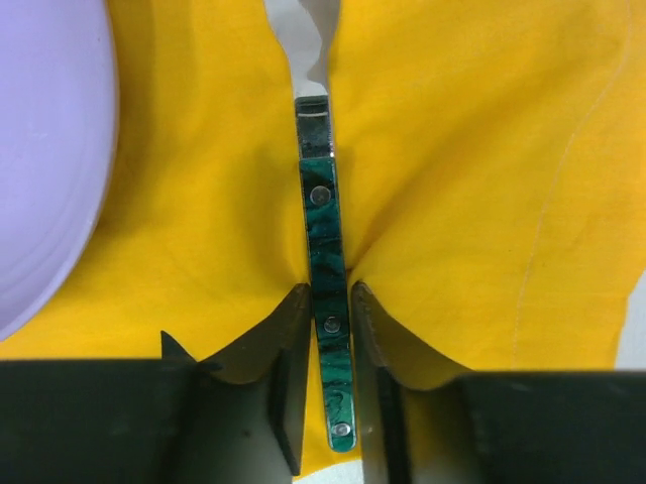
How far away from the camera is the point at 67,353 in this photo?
15.2 centimetres

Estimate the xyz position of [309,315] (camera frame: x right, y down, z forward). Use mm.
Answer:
(-6, 22, 120)

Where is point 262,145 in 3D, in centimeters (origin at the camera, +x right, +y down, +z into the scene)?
(-2.1, -3.1, 12.6)

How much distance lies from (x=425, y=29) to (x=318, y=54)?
0.034 m

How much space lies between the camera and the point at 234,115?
0.124 meters

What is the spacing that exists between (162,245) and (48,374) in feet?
0.365

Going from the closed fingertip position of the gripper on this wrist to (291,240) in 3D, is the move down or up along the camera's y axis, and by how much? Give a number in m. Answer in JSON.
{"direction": "up", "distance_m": 0.020}

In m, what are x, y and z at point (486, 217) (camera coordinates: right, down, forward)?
(0.055, -0.009, 0.136)

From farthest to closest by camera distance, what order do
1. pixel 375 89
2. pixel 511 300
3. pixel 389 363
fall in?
pixel 511 300 → pixel 375 89 → pixel 389 363

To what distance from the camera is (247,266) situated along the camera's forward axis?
138mm

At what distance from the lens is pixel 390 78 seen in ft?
0.399

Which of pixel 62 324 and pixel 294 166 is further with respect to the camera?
pixel 62 324

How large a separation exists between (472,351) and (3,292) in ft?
0.556

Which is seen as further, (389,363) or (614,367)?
(614,367)

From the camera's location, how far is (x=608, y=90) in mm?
124

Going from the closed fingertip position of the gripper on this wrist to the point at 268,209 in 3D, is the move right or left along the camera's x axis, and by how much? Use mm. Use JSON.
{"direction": "left", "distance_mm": 21}

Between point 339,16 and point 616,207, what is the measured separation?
11.2 centimetres

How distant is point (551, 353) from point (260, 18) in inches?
6.13

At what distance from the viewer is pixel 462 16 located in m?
0.119

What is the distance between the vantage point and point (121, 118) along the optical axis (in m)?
0.128

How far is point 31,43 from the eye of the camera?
0.394 ft

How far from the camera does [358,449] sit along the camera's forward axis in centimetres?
15.6

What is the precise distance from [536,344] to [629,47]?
0.341ft

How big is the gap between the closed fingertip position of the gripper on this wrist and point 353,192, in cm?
4.1

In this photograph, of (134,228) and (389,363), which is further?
(134,228)

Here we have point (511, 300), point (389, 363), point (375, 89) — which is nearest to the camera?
point (389, 363)

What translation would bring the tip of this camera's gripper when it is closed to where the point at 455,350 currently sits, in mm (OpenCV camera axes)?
(48, 22, 1)
